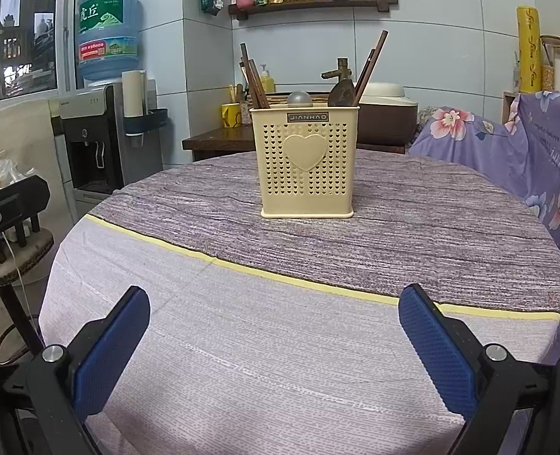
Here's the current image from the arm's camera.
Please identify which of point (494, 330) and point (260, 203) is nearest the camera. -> point (494, 330)
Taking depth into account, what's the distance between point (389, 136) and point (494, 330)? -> 75.1 cm
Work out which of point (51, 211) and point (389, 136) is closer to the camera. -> point (389, 136)
